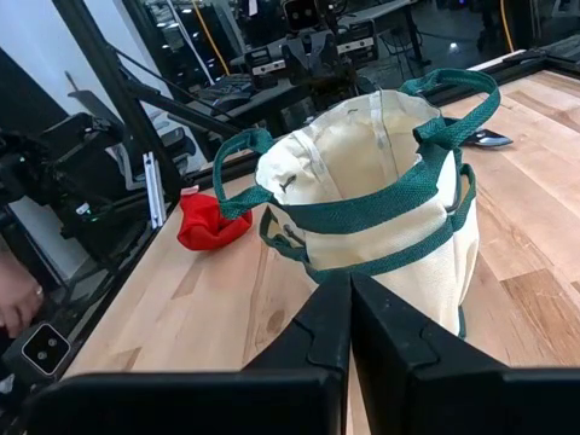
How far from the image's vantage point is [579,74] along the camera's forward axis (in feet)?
1.870

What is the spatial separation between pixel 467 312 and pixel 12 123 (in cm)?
300.9

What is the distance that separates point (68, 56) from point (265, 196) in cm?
366.1

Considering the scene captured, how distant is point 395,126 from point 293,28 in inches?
11.17

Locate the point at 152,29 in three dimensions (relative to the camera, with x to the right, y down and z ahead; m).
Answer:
(-1.239, -1.706, 3.609)

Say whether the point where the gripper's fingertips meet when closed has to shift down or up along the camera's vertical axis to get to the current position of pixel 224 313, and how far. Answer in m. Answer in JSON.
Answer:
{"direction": "down", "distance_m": 0.083}

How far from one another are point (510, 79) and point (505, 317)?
22.25 inches

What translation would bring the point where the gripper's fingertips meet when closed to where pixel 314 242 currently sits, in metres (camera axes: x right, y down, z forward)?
(-0.003, -0.004, 0.129)

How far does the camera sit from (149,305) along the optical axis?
19.48 inches

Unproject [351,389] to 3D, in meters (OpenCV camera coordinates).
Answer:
(0.044, 0.124, 0.276)

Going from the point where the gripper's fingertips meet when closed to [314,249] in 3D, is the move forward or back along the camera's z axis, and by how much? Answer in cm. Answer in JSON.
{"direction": "forward", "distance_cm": 13.0}

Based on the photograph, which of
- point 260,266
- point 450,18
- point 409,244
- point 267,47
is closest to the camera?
point 409,244

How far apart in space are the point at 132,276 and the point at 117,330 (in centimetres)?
12.5

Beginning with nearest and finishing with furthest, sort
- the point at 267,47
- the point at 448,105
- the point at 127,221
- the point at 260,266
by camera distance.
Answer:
1. the point at 260,266
2. the point at 267,47
3. the point at 448,105
4. the point at 127,221

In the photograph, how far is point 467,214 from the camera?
9.03 inches

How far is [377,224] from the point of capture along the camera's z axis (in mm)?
213

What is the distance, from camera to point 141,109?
75.0cm

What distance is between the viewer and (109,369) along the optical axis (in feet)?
1.364

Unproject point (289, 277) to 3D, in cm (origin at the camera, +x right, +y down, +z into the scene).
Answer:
(0.0, 6.5, 42.7)

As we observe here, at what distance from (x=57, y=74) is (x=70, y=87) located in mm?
125

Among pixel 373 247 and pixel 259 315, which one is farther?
pixel 259 315

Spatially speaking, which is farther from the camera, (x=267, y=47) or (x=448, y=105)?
(x=448, y=105)

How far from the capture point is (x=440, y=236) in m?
0.217

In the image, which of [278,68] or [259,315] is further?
[278,68]

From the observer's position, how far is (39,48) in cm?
307.9

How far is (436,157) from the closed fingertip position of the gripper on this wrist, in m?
0.138

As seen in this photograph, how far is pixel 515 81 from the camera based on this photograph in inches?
25.99
